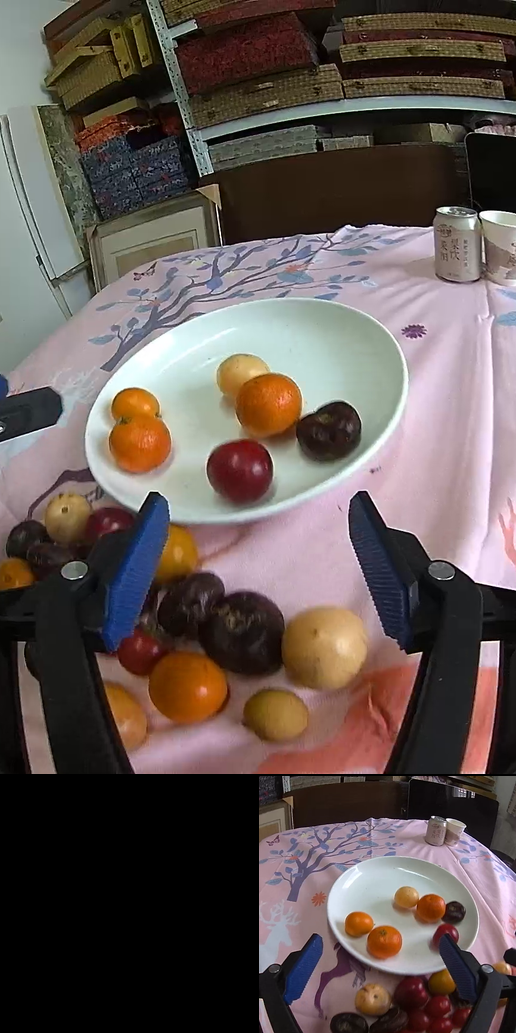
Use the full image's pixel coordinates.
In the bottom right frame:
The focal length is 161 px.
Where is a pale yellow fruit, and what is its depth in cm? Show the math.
Position in the image: (406, 896)
Edges: (404, 909), (408, 886)
Size in the image = sqrt((408 - 404)**2 + (909 - 886)**2) = 23 px
Real size ~ 3.9 cm
Distance from the camera = focal length * real size / size in the image = 161 * 3.9 / 23 = 27.3 cm
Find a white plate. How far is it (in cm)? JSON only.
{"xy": [357, 888], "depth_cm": 30.0}
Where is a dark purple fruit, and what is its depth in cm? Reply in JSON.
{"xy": [454, 912], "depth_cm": 25.0}
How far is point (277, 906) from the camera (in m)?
0.269
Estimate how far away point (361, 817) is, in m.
1.117
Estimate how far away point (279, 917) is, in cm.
25.0
